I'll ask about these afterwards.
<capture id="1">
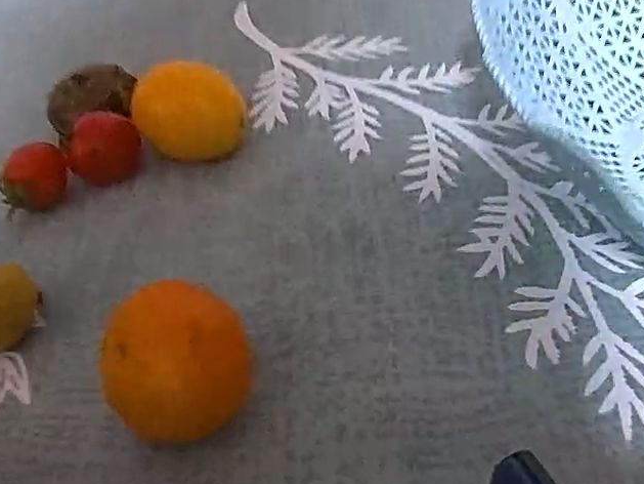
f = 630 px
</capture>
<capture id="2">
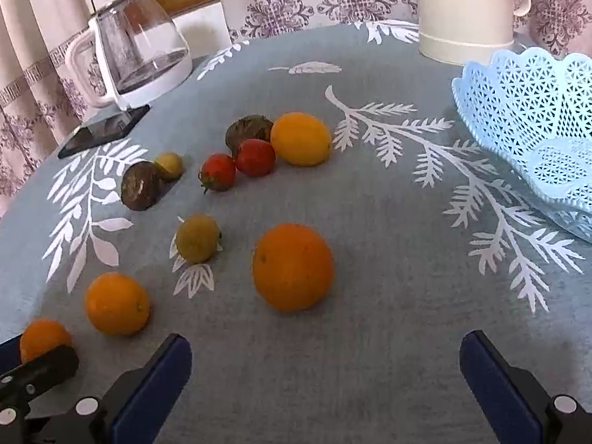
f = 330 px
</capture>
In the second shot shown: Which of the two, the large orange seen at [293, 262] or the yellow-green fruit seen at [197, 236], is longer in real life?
the large orange

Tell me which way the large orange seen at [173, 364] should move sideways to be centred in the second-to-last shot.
right

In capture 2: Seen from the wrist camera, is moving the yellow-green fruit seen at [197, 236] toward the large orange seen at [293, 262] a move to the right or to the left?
right

